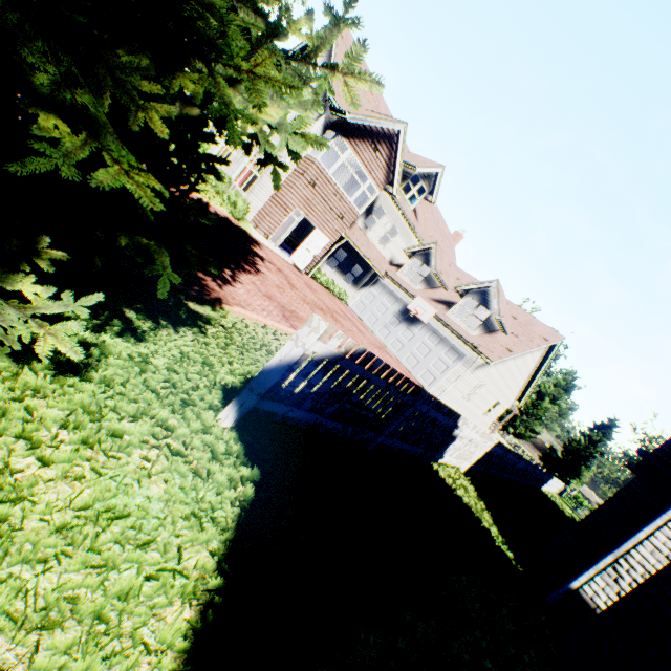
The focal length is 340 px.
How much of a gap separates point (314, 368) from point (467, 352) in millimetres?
16455

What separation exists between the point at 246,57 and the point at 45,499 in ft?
11.1

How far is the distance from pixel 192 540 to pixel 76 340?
2.45 meters

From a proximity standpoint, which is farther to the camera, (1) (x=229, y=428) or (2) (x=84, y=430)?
(1) (x=229, y=428)

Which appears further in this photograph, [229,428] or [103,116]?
[229,428]

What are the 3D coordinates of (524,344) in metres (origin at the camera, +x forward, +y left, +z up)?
(18.91, -10.66, -0.50)

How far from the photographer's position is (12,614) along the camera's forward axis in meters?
1.44

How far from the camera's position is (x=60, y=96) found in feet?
6.57

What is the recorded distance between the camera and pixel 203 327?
612cm

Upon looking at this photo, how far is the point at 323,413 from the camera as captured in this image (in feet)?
13.4

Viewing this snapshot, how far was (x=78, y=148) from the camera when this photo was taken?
75.0 inches

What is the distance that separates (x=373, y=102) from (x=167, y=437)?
23.5 m

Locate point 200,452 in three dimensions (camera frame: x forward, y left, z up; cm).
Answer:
(278, 112, -97)

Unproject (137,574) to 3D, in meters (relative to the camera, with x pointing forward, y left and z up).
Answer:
(1.89, 1.11, -1.34)

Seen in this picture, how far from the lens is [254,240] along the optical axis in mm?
16094

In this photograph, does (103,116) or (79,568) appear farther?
(103,116)

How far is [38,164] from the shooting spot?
66.4 inches

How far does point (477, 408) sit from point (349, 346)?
21.2 metres

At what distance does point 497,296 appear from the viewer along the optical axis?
1798 centimetres

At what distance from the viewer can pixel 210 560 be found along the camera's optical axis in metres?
2.16

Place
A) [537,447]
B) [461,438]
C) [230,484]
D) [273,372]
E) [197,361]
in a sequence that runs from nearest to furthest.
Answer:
[230,484]
[273,372]
[197,361]
[461,438]
[537,447]

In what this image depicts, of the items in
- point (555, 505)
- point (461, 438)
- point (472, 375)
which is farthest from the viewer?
point (555, 505)

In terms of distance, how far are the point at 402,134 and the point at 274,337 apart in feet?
46.7
